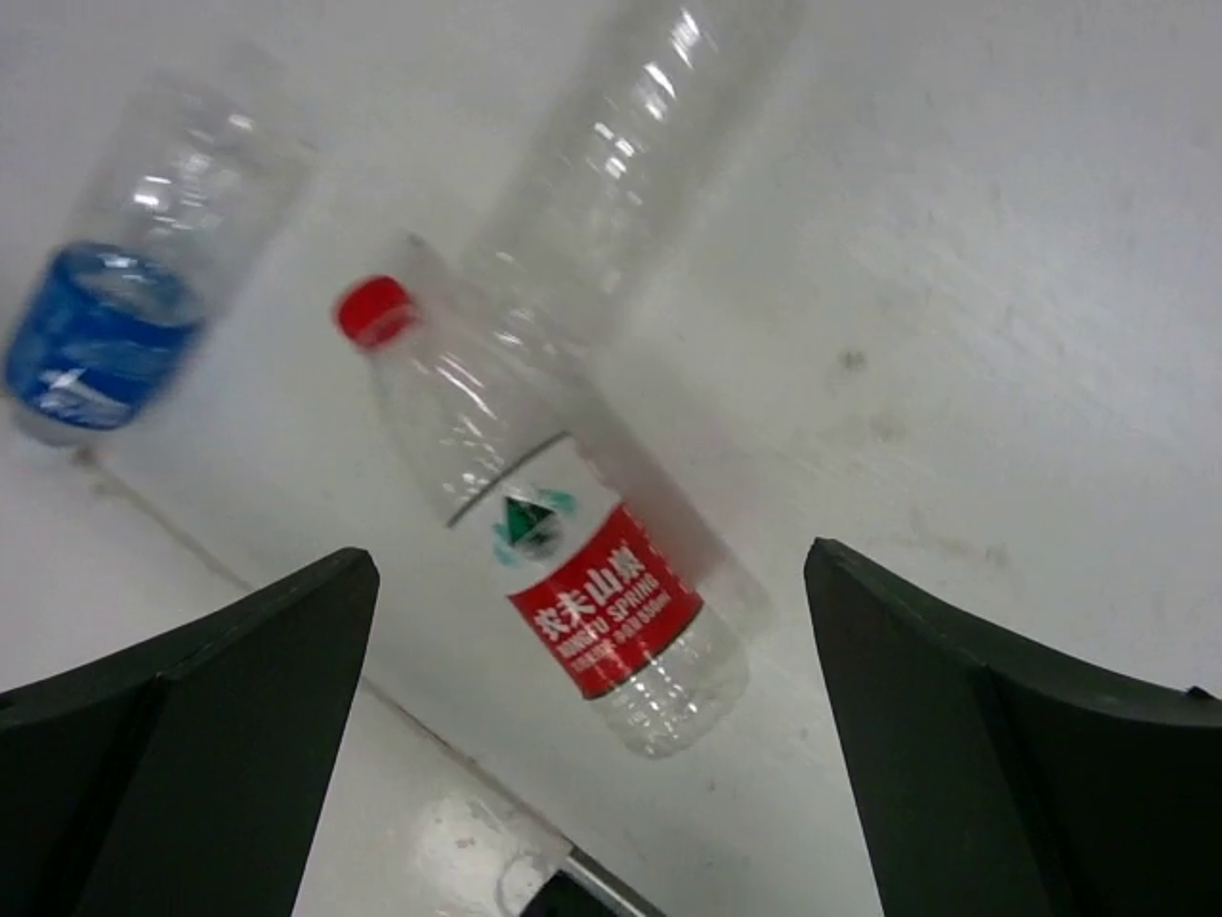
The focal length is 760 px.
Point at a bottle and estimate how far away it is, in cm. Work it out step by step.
Location: (646, 654)
Endpoints: (353, 288), (709, 727)
Size in pixels = sqrt((709 - 353)**2 + (727 - 288)**2) = 565 px
True size ~ 22.7 cm
Depth = focal length * true size / size in pixels = 760 * 22.7 / 565 = 30.5 cm
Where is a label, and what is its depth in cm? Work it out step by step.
Location: (587, 581)
Endpoints: (508, 476), (651, 658)
Size in pixels = sqrt((651 - 508)**2 + (658 - 476)**2) = 231 px
True size ~ 8.6 cm
Depth = focal length * true size / size in pixels = 760 * 8.6 / 231 = 28.3 cm
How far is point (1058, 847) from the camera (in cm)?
6.6
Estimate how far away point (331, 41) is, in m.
0.335
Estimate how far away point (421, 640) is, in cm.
37.8
